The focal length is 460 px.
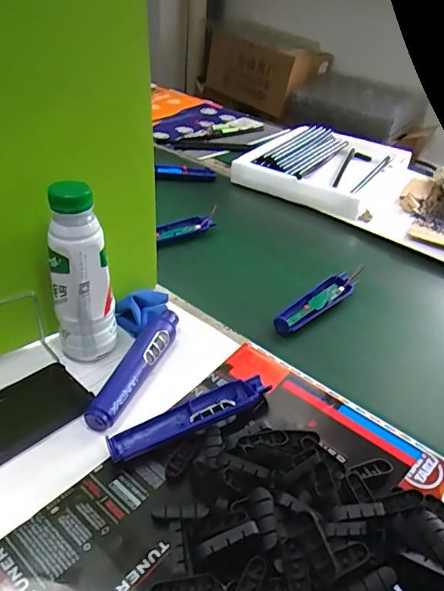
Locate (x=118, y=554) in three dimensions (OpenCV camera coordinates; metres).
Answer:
(-0.081, 0.205, 0.361)

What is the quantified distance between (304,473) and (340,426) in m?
0.095

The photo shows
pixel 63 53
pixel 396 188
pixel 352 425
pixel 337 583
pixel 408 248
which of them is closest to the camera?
pixel 63 53

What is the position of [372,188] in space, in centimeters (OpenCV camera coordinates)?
(32.3, -23.0, 98.3)

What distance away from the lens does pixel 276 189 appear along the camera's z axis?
3.067ft

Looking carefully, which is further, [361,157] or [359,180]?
[361,157]

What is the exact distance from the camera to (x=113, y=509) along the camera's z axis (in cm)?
39.3

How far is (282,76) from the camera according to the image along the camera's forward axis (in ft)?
8.129

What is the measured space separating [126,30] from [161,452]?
14.83 inches

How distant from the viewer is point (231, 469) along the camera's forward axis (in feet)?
1.292

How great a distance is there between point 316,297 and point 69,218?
37.0 centimetres

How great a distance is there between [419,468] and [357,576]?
0.449ft

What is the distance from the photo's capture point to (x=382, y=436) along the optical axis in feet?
1.523

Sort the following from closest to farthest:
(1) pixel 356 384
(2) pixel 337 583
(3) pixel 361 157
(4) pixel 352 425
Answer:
(2) pixel 337 583 < (4) pixel 352 425 < (1) pixel 356 384 < (3) pixel 361 157

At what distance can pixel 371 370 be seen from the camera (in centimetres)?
60.3

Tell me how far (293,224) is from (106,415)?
0.592m

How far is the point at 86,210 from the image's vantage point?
1.441 feet

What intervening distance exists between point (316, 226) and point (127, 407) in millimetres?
582

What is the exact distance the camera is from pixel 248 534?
0.340m

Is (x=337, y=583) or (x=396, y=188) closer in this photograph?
(x=337, y=583)

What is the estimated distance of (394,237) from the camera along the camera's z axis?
85.1 centimetres

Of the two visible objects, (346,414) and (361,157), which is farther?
(361,157)

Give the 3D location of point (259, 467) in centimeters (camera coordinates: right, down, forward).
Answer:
(3.3, 15.0, 39.9)
